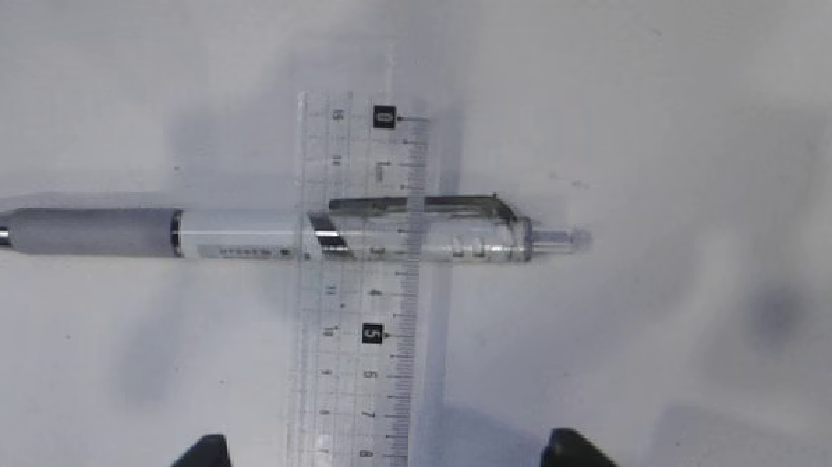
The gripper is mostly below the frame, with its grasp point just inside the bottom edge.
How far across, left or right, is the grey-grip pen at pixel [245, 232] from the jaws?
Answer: 3.1 cm to the left or so.
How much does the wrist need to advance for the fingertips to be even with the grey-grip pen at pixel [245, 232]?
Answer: 5.7 cm forward.
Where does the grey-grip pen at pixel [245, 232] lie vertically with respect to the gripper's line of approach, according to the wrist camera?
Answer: 2.2 cm up relative to the gripper axis.
